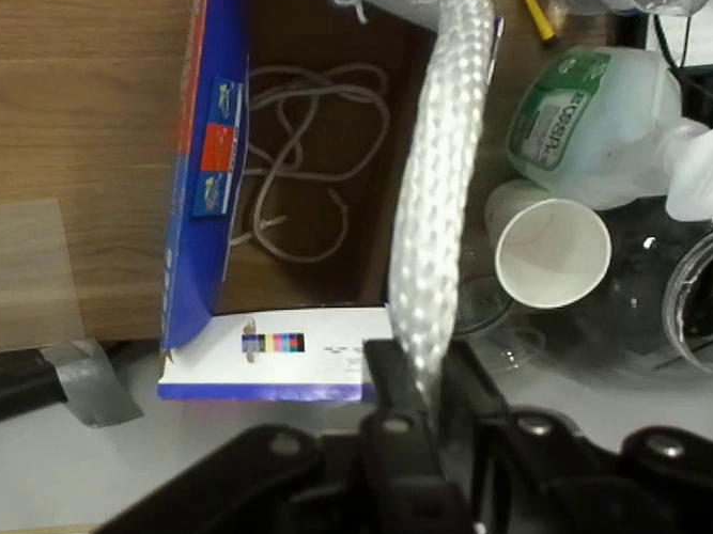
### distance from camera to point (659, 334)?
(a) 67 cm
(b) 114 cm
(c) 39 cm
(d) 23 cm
(a)

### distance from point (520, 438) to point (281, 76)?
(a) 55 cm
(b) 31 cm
(a)

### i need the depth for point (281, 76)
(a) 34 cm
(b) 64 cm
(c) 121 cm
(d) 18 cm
(b)

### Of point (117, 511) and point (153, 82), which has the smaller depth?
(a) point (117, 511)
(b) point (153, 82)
(a)

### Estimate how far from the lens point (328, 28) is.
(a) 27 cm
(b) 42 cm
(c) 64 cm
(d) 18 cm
(c)

